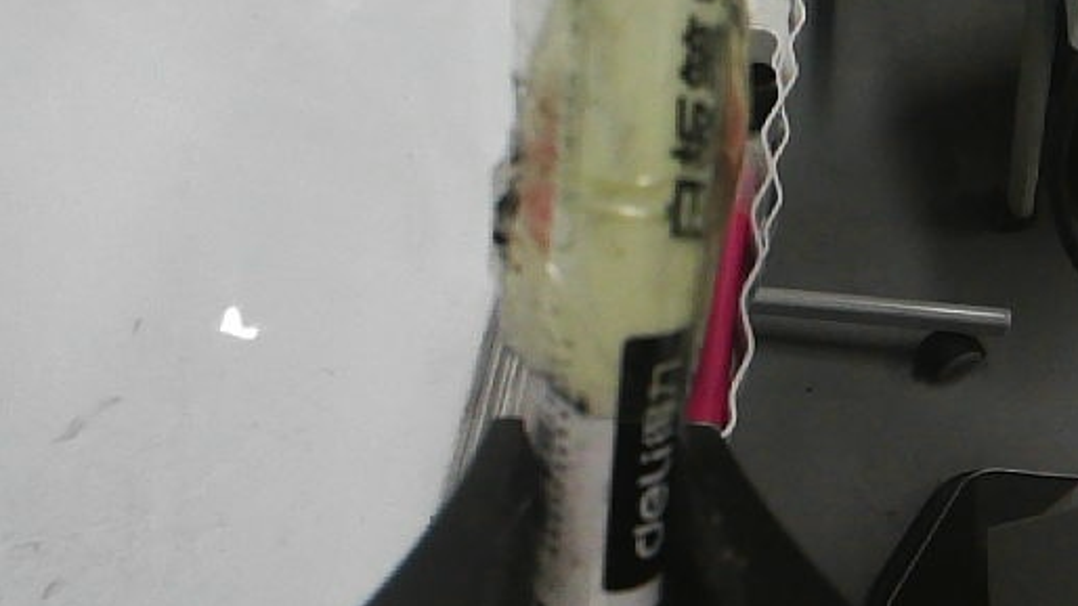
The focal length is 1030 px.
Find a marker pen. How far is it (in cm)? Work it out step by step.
Pixel: (623, 91)
Edges: (508, 227), (710, 253)
Span in the image = sqrt((710 - 508)^2 + (253 - 227)^2) = 204 px
True span ≈ 1.9 cm
Distance = focal length * true span / span in the image = 1030 * 1.9 / 204 = 9.6 cm
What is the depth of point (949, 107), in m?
1.271
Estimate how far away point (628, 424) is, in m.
0.093
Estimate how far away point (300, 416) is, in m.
0.203
